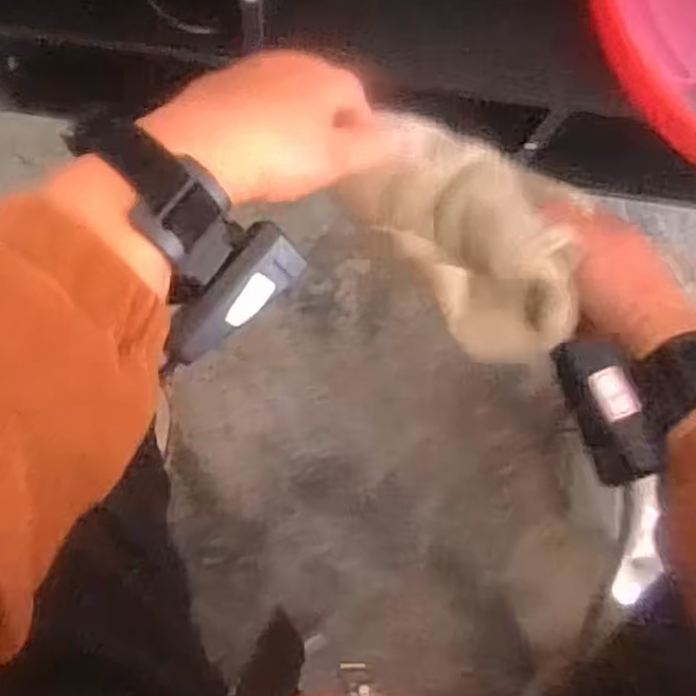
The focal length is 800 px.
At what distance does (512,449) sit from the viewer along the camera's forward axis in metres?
0.816

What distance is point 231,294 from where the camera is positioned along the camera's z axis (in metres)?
0.337

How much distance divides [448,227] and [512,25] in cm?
34.8

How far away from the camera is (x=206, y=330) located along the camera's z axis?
1.103ft

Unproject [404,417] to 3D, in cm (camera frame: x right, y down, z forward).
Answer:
(5.2, 5.9, 80.5)

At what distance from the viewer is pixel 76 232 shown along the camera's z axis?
277 mm

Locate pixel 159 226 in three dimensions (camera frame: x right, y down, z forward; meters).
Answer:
(-0.071, -0.047, 0.294)

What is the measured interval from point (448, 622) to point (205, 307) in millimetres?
579

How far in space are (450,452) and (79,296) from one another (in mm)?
587

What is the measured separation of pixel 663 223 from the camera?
0.855 m

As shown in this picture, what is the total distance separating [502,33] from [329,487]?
0.468 meters

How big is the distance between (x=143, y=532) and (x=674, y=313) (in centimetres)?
30.2

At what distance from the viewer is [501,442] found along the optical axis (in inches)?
32.10

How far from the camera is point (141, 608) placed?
15.77 inches

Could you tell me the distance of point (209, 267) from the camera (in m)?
0.331

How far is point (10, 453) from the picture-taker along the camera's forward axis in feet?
0.862

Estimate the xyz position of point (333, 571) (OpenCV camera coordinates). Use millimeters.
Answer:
(-17, 198, 802)

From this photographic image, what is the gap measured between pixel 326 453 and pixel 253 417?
78 mm
